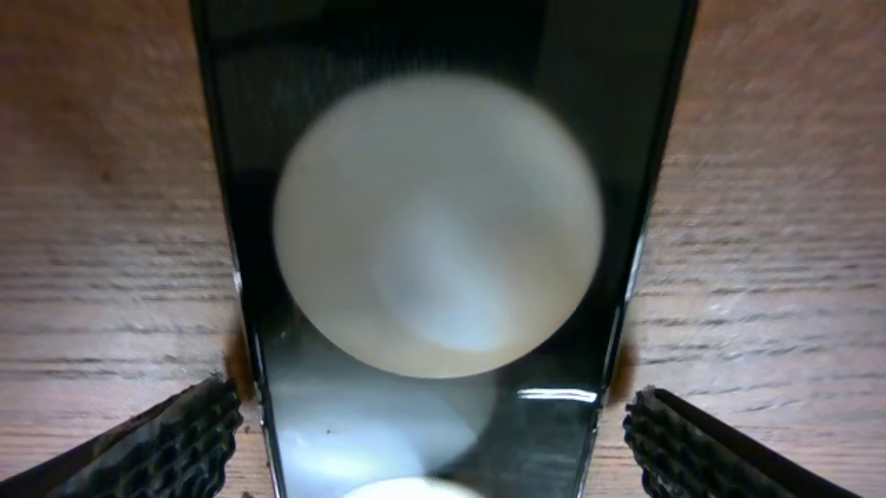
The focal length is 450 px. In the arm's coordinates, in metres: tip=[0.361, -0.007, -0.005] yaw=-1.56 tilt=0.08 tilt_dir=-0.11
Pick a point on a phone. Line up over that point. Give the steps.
Phone: pixel (490, 430)
Spot straight below the gripper: (439, 408)
Error right in the image ≈ 0.012 m
Error up in the image ≈ -0.006 m
Image right, in the arm's axes = (cos(yaw), sin(yaw)) = (cos(-1.56), sin(-1.56)) = (0.011, -1.000)
Image up, in the arm's axes = (-sin(yaw), cos(yaw)) = (1.000, 0.011)
Move = error right × image right + error up × image up = 0.012 × (0.011, -1.000) + (-0.006) × (1.000, 0.011) = (-0.006, -0.012) m
Goal = tip + move = (0.361, -0.007) + (-0.006, -0.012) = (0.355, -0.019) m
Distance to move = √((-0.006)² + (-0.012)²) = 0.013 m
Lined up to begin with (within 0.02 m)? 0.013 < 0.02, so yes
